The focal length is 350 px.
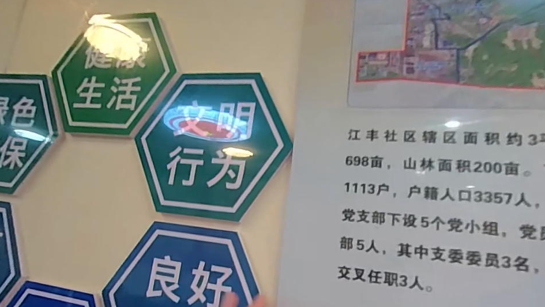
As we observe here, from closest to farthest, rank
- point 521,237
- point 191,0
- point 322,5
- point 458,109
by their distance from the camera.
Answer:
point 521,237 < point 458,109 < point 322,5 < point 191,0

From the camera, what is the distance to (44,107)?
496 mm

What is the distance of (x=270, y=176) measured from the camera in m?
0.394

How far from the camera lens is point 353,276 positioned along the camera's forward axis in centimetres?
34.4

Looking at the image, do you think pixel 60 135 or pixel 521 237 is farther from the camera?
pixel 60 135

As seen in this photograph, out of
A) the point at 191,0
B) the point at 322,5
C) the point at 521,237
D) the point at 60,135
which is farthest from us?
the point at 191,0

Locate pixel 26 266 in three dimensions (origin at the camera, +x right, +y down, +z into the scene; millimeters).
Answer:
(-318, 146, 430)

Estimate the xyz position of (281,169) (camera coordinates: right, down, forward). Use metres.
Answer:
(0.009, 0.018, 0.393)

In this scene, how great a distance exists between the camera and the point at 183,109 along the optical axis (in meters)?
0.439

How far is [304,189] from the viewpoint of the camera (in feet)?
1.249

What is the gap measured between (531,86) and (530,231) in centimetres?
13.9

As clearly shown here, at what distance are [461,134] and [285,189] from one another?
0.595 feet

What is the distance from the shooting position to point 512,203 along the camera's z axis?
335 millimetres

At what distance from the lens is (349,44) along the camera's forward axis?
41.4 centimetres

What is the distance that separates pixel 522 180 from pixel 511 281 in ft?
0.302

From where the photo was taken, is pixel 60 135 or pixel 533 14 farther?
pixel 60 135

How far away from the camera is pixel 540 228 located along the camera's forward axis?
325 mm

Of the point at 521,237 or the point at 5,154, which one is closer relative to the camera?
the point at 521,237

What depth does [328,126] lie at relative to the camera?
39.2 centimetres

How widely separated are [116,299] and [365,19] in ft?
1.398

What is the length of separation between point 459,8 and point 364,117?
0.151 metres

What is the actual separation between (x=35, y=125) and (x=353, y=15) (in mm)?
446

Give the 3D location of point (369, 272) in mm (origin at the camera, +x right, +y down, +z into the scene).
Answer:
(93, 116, 342)
